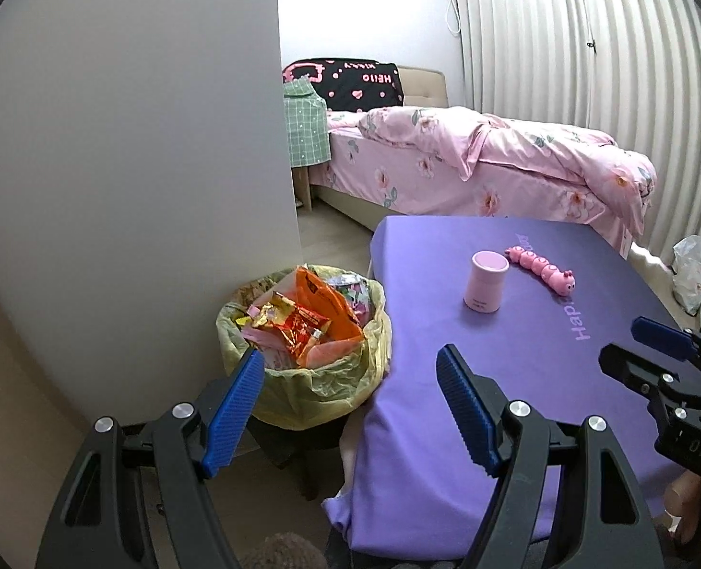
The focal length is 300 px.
- Does the spot at pixel (133, 174) fall at a range of less than 50cm from the camera? Answer yes or no.
= yes
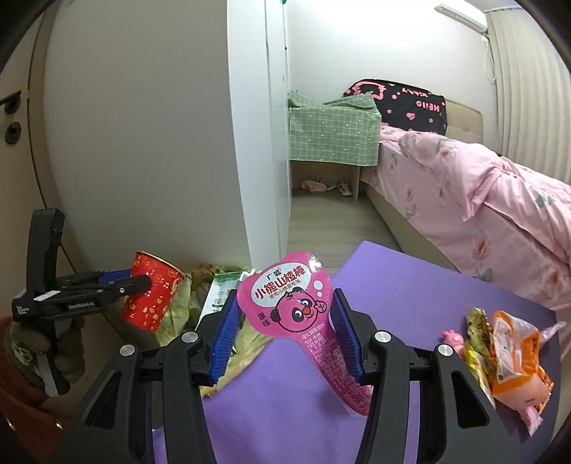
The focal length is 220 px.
- Does the spot at pixel (214, 139) fall at a range of less than 20cm from the camera? Answer yes or no.
= no
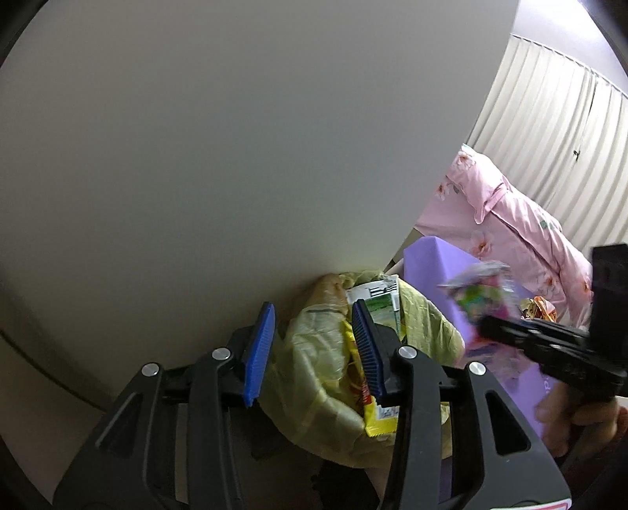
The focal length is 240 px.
- Does the spot at pixel (308, 130) fall at a range of less than 40cm from the camera? Answer yes or no.
= yes
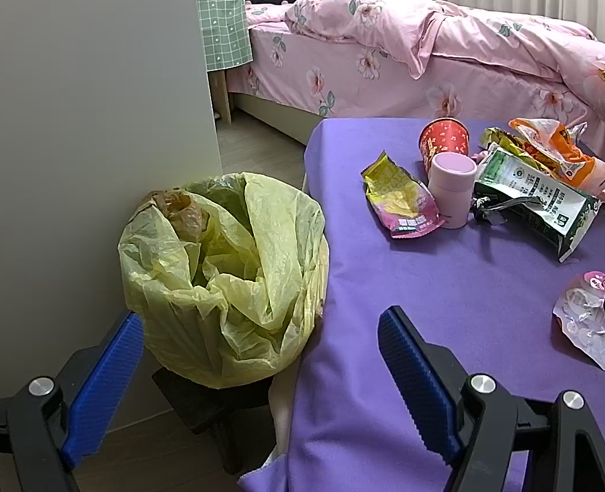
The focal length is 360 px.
- Does the spot at pixel (89, 250) fall at a range of less than 20cm from the camera? Answer yes or no.
= no
